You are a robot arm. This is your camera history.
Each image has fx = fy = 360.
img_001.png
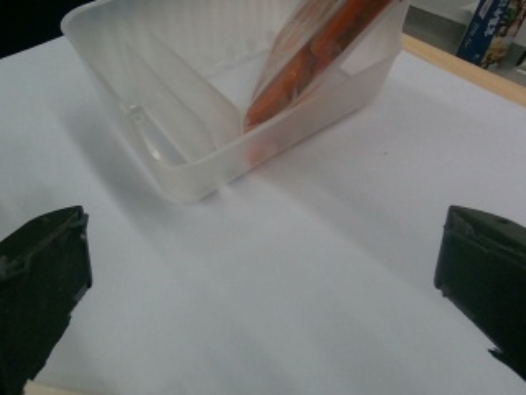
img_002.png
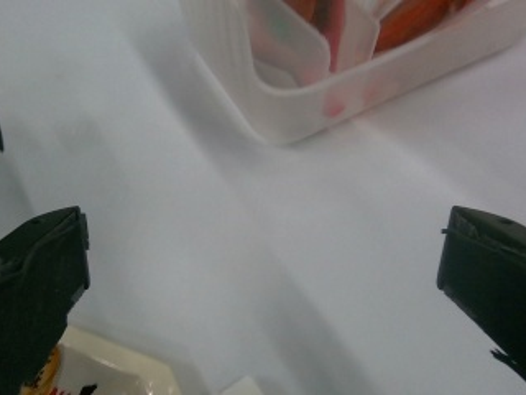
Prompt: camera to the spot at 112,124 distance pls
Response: 224mm

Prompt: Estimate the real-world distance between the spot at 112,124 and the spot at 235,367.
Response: 165mm

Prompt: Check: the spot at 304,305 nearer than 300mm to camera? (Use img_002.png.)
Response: Yes

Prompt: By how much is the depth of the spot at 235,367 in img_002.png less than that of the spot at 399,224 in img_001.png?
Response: 98mm

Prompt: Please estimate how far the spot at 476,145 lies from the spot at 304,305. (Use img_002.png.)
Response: 138mm

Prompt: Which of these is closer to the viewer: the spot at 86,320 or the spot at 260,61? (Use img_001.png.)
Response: The spot at 86,320

